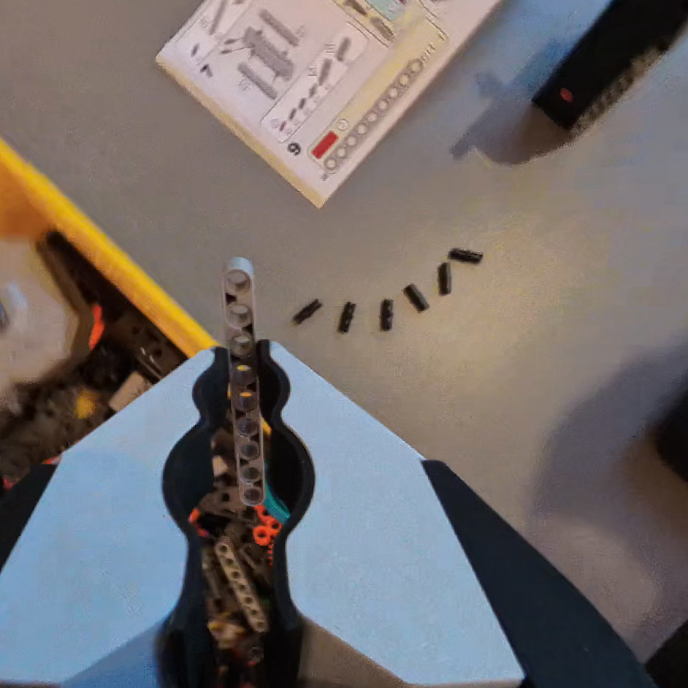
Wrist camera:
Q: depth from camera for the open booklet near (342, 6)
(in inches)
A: Looks like 13.4 inches.
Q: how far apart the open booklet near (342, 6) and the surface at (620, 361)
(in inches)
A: Roughly 9.5 inches.
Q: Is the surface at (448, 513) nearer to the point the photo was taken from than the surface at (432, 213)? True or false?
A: true
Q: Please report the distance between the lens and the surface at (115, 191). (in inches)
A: I'd say 12.8 inches.
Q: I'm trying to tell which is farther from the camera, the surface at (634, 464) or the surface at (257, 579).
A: My answer is the surface at (634, 464).
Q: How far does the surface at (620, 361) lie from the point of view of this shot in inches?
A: Somewhere near 13.5 inches.
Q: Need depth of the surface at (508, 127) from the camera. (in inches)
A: 13.9 inches or so.
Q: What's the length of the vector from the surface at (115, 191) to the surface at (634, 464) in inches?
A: Close to 12.5 inches.
